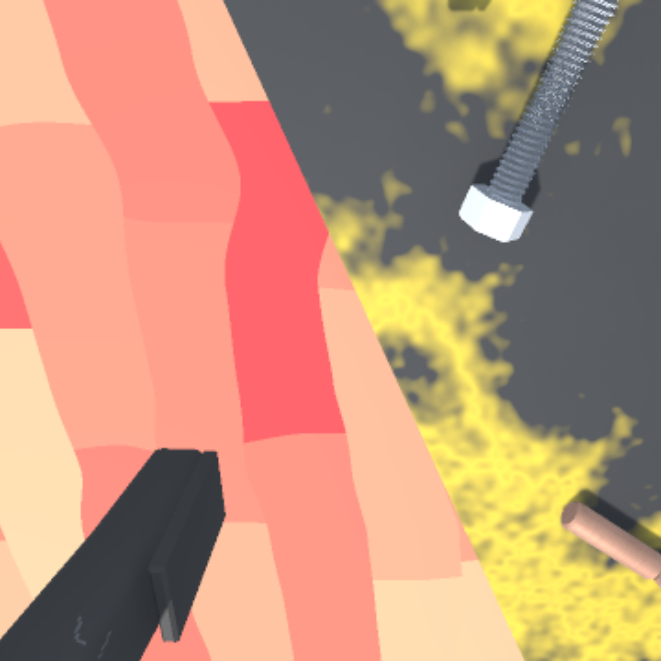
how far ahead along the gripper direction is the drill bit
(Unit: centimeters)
Still 12.4 cm.
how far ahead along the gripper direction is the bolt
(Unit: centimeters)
Still 12.2 cm.
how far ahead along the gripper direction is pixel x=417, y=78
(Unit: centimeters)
Still 13.7 cm.
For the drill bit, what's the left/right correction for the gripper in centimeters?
8.1 cm right or so.
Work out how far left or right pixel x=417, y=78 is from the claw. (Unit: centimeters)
1.5 cm left to line up with pixel x=417, y=78.
